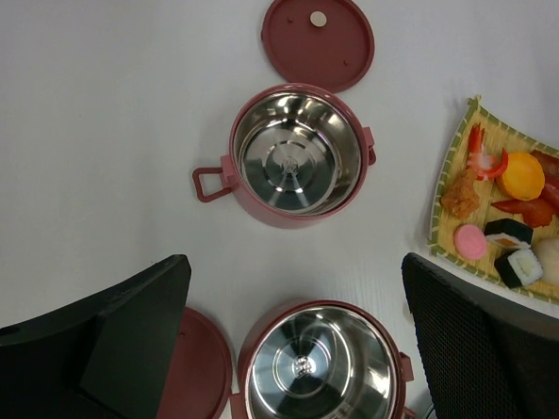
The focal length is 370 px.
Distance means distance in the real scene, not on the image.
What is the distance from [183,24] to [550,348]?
0.484 metres

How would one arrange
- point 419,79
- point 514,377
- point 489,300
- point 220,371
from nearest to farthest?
1. point 514,377
2. point 489,300
3. point 220,371
4. point 419,79

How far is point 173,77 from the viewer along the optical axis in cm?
43.1

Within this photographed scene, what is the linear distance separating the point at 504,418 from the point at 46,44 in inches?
20.03

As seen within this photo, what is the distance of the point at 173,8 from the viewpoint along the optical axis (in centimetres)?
44.7

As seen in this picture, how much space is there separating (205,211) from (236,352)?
154mm

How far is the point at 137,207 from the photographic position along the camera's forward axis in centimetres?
39.6

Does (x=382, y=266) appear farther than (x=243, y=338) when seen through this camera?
Yes

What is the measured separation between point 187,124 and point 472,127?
35.9 centimetres

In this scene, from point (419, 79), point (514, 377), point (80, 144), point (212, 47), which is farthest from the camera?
point (419, 79)

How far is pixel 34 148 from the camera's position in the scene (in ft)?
1.280

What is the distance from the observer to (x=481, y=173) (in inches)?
17.85

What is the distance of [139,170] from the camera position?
0.404 metres

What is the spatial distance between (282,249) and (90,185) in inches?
8.47

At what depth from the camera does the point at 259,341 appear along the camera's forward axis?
0.303 meters

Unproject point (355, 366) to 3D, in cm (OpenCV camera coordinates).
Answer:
(7.5, 15.5, 35.6)

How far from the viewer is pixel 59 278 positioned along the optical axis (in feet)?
1.215

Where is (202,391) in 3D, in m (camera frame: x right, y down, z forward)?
(-0.078, 0.183, 0.367)

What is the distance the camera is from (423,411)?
40.0 cm

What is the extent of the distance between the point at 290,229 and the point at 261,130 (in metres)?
0.117

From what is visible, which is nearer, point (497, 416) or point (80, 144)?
point (497, 416)

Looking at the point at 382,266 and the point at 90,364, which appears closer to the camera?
the point at 90,364

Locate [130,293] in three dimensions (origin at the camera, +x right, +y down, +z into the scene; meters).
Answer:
(-0.041, 0.023, 0.102)
